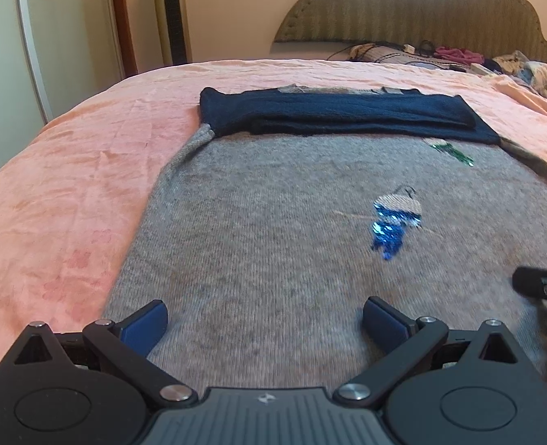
Operator: From this vantage point, how far off is the surface at (x=307, y=6)? No need to be exact.
Robot: about 1168 mm
Operator: what depth is the surface at (x=125, y=414) at
No need to be exact.
Robot: about 47 mm
Operator: depth from camera for the surface at (x=361, y=96)
No need to be exact.
Robot: about 379 mm
Operator: At what distance from the camera does the surface at (x=482, y=39) appear? No need to be exact.
Robot: about 1195 mm
Operator: How much more distant from the viewpoint is the surface at (x=311, y=5) than the surface at (x=396, y=108)? No need to be exact.
Robot: about 819 mm
